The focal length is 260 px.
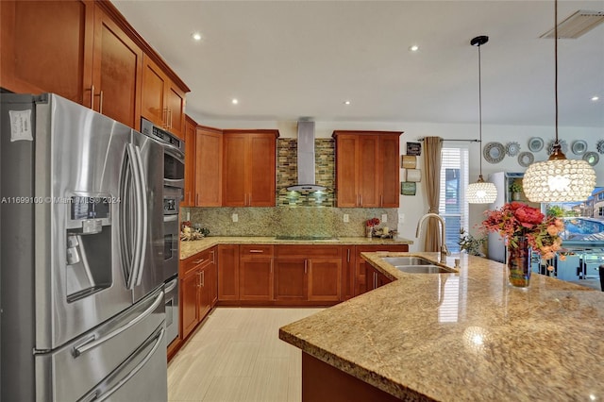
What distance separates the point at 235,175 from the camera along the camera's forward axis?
382 centimetres

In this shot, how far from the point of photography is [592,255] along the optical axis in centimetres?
376

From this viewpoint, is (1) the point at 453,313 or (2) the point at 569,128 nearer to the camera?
(1) the point at 453,313

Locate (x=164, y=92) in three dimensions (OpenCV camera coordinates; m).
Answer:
(-1.12, -0.89, 2.13)

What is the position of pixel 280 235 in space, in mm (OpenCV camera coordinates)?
(-330, 536, 4062)

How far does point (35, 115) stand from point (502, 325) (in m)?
1.94

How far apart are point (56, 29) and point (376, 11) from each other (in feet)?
5.88

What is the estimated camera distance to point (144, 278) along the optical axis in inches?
56.9

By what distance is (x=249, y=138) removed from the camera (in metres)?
3.81

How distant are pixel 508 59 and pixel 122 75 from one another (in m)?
3.12

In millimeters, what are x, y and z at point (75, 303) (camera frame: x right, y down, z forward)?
(-894, 403, 1028)

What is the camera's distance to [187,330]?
255cm

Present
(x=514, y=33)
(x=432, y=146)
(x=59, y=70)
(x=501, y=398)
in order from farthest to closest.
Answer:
(x=432, y=146), (x=514, y=33), (x=59, y=70), (x=501, y=398)

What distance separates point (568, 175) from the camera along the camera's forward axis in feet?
4.06

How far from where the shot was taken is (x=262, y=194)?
383 centimetres

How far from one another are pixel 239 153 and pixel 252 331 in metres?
2.36

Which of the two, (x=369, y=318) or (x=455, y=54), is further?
(x=455, y=54)

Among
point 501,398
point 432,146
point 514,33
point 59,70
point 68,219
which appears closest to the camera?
point 501,398

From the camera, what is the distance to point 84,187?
1.08 metres

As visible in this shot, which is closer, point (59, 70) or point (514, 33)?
point (59, 70)

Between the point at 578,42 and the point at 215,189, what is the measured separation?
4003 mm

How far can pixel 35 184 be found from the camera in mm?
954

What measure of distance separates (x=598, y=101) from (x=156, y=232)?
16.9 ft
